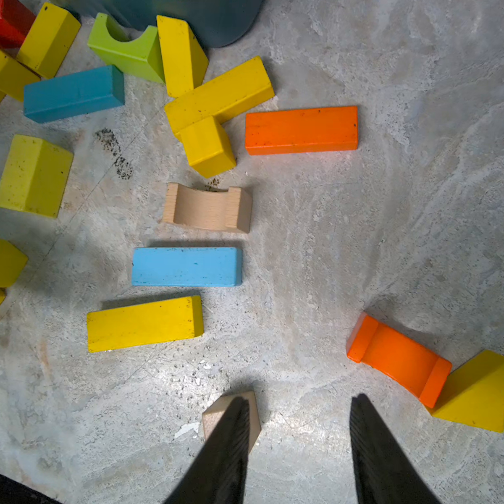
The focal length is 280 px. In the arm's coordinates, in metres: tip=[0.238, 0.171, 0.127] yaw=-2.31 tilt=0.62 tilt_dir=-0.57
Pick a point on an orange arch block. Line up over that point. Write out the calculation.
Orange arch block: pixel (379, 347)
Spot straight below the gripper: (309, 345)
Gap right in the image: about 0.050 m
Gap up in the image: about 0.003 m
Image right, in the arm's axes = (cos(yaw), sin(yaw)) = (cos(-2.31), sin(-2.31)) = (-0.674, -0.739)
Image up, in the arm's axes = (-sin(yaw), cos(yaw)) = (0.739, -0.674)
Move = gap right * image right + gap up * image up = 0.050 * (-0.674, -0.739) + 0.003 * (0.739, -0.674) = (-0.031, -0.039) m
New position = tip + move = (0.238, 0.171) + (-0.031, -0.039) = (0.207, 0.132) m
Length of the move = sqrt((-0.031)^2 + (-0.039)^2) = 0.050 m
Already lined up (within 0.02 m)? 0.050 >= 0.02, so no
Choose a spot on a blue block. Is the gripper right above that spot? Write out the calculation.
Blue block: pixel (195, 266)
Spot straight below the gripper: (309, 345)
Gap right in the image: about -0.089 m
Gap up in the image: about 0.056 m
Image right, in the arm's axes = (cos(yaw), sin(yaw)) = (cos(-2.31), sin(-2.31)) = (-0.674, -0.739)
Image up, in the arm's axes = (-sin(yaw), cos(yaw)) = (0.739, -0.674)
Move = gap right * image right + gap up * image up = -0.089 * (-0.674, -0.739) + 0.056 * (0.739, -0.674) = (0.101, 0.028) m
New position = tip + move = (0.238, 0.171) + (0.101, 0.028) = (0.339, 0.199) m
Length of the move = sqrt(0.101^2 + 0.028^2) = 0.105 m
Lined up (within 0.02 m)? 0.105 >= 0.02, so no
